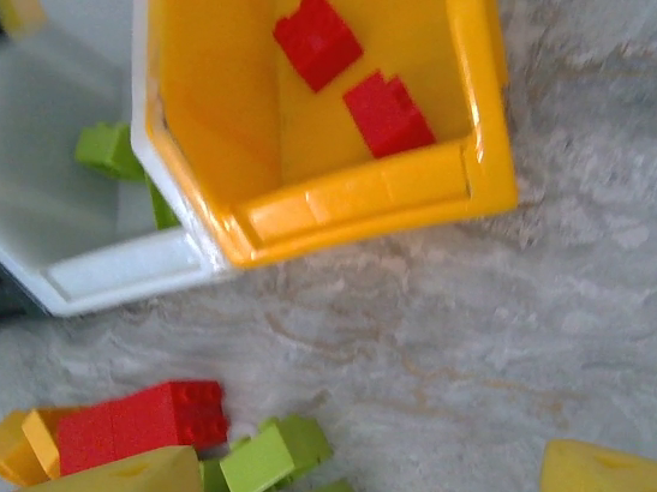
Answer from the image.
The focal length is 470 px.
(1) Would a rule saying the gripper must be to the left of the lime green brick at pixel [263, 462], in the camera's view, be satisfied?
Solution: no
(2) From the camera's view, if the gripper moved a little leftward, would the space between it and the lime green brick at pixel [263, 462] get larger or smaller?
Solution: smaller
